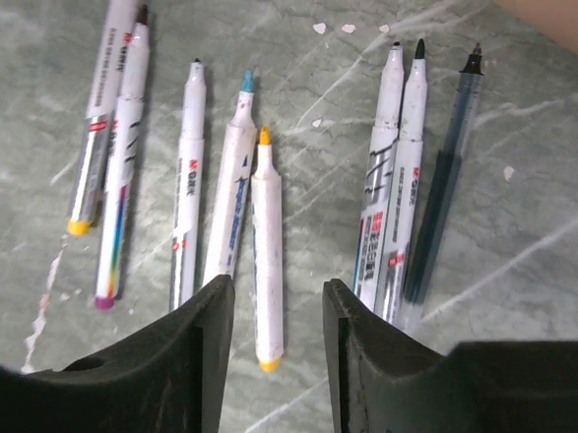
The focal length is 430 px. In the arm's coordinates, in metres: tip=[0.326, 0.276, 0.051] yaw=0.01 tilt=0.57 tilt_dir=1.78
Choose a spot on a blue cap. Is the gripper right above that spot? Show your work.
Blue cap: at (248, 73)
Going straight down, the gripper lands at: (296, 245)
Gap right in the picture ≈ -0.016 m
Gap up in the picture ≈ 0.072 m
Picture right, in the arm's axes = (cos(yaw), sin(yaw)) = (cos(0.01), sin(0.01)) = (1.000, 0.010)
Picture up, in the arm's axes = (-sin(yaw), cos(yaw)) = (-0.010, 1.000)
Move = gap right × picture right + gap up × picture up = -0.016 × (1.000, 0.010) + 0.072 × (-0.010, 1.000) = (-0.017, 0.072) m
Goal = tip + move = (0.326, 0.276) + (-0.017, 0.072) = (0.309, 0.348) m
Distance to move = √((-0.017)² + 0.072²) = 0.074 m
Lined up (within 0.02 m)? 0.074 ≥ 0.02, so no
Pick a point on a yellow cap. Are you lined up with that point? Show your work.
Yellow cap: at (268, 366)
Going straight down, the gripper lands at: (296, 245)
Gap right in the picture ≈ -0.012 m
Gap up in the picture ≈ -0.058 m
Picture right, in the arm's axes = (cos(yaw), sin(yaw)) = (cos(0.01), sin(0.01)) = (1.000, 0.010)
Picture up, in the arm's axes = (-sin(yaw), cos(yaw)) = (-0.010, 1.000)
Move = gap right × picture right + gap up × picture up = -0.012 × (1.000, 0.010) + (-0.058) × (-0.010, 1.000) = (-0.011, -0.058) m
Goal = tip + move = (0.326, 0.276) + (-0.011, -0.058) = (0.315, 0.218) m
Distance to move = √((-0.011)² + (-0.058)²) = 0.059 m
Lined up (within 0.02 m)? 0.059 ≥ 0.02, so no
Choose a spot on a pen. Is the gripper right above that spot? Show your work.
Pen: at (190, 145)
Going straight down, the gripper lands at: (296, 245)
Gap right in the picture ≈ -0.042 m
Gap up in the picture ≈ 0.044 m
Picture right, in the arm's axes = (cos(yaw), sin(yaw)) = (cos(0.01), sin(0.01)) = (1.000, 0.010)
Picture up, in the arm's axes = (-sin(yaw), cos(yaw)) = (-0.010, 1.000)
Move = gap right × picture right + gap up × picture up = -0.042 × (1.000, 0.010) + 0.044 × (-0.010, 1.000) = (-0.042, 0.044) m
Goal = tip + move = (0.326, 0.276) + (-0.042, 0.044) = (0.284, 0.320) m
Distance to move = √((-0.042)² + 0.044²) = 0.061 m
Lined up (within 0.02 m)? 0.061 ≥ 0.02, so no
